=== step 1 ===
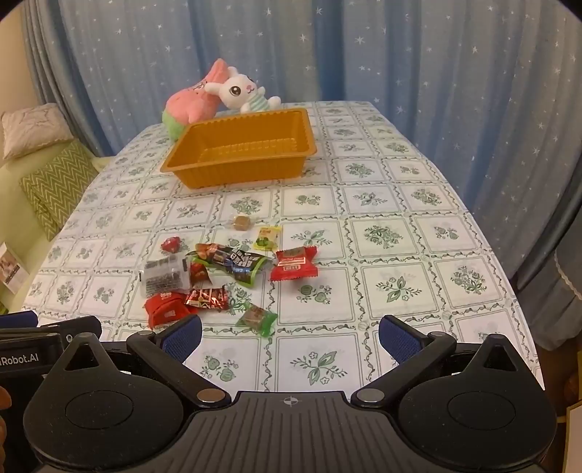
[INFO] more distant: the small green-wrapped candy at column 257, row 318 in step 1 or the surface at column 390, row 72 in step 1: The surface at column 390, row 72 in step 1.
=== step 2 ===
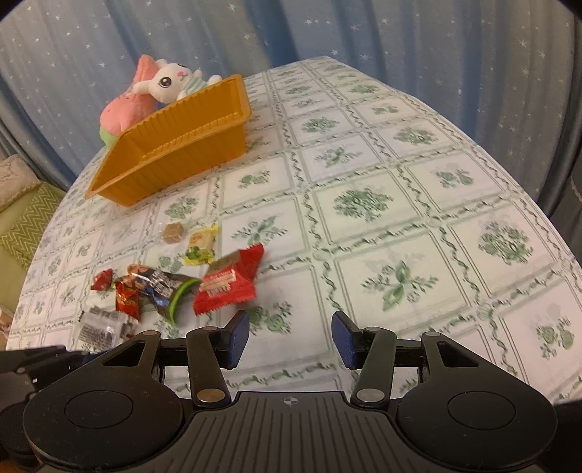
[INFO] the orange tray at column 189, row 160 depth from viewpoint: 32.7 cm.
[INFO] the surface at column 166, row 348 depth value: 8.3 cm.
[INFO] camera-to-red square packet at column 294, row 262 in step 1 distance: 30.0 cm.
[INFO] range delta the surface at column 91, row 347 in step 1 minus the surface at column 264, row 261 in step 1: -26.3 cm.
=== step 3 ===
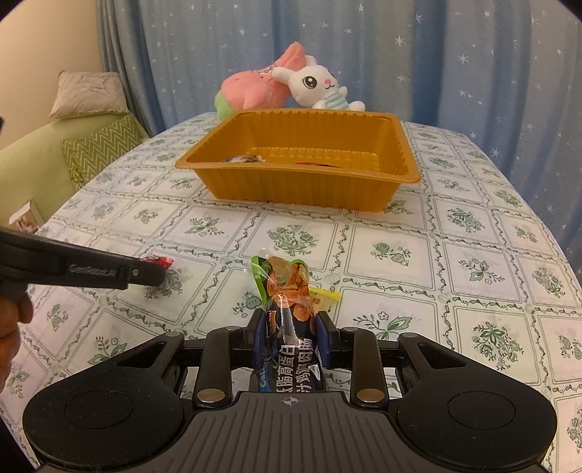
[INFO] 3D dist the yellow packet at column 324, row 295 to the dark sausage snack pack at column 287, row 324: 8.9 cm.
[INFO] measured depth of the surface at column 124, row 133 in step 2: 42.7 cm.
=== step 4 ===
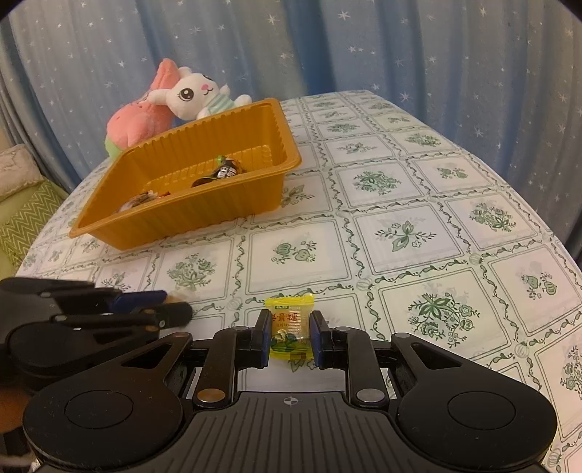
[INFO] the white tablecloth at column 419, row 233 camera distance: 22.3 cm.
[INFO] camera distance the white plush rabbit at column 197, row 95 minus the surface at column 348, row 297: 23.5 cm.
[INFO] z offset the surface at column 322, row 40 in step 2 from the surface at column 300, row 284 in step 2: 41.2 cm.
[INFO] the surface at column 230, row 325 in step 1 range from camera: 29.0 cm.
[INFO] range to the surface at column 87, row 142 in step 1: 114.0 cm.
